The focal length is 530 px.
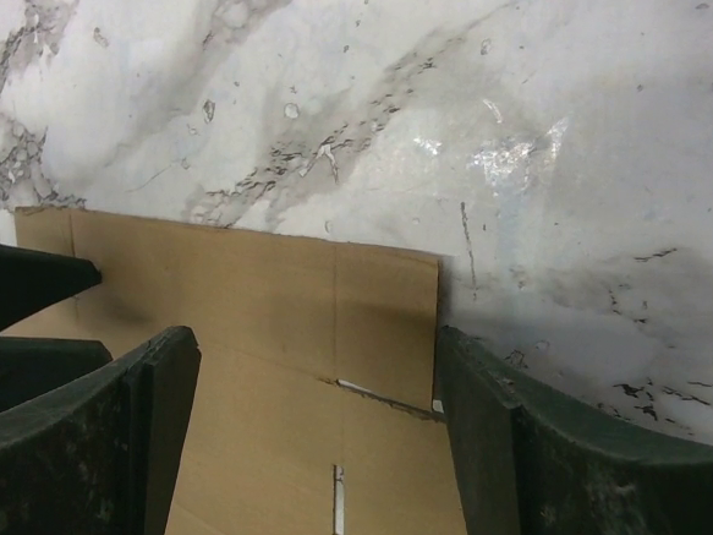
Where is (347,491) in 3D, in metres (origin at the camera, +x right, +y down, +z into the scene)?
(-0.003, 0.079, 0.186)

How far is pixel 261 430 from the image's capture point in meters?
0.21

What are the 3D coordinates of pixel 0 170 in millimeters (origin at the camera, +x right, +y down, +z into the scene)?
(-217, -59, 312)

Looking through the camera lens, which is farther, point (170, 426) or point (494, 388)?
point (170, 426)

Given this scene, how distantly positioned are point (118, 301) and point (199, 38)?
0.13 meters

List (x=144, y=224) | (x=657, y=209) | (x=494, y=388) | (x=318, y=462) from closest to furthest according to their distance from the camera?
(x=494, y=388), (x=657, y=209), (x=318, y=462), (x=144, y=224)

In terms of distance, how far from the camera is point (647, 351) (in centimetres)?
12.4

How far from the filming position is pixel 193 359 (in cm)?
14.2

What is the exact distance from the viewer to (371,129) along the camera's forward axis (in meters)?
0.16

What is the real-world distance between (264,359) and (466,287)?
3.48 inches

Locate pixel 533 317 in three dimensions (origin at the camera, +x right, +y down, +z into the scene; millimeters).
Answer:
(45, 13, 138)

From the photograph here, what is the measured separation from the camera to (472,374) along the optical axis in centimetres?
10.9

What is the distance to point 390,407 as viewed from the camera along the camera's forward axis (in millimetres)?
169

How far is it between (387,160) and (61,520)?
0.12 meters

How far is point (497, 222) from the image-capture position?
0.14m

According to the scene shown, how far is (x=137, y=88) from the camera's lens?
21.9cm

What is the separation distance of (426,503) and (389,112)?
12.0cm

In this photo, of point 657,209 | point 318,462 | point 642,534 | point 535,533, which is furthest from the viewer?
point 318,462

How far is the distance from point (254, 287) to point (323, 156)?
0.06 meters

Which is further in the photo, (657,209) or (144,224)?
(144,224)

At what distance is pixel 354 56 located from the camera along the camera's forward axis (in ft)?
0.51

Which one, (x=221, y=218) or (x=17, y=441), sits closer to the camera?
(x=17, y=441)

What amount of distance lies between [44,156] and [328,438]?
218mm
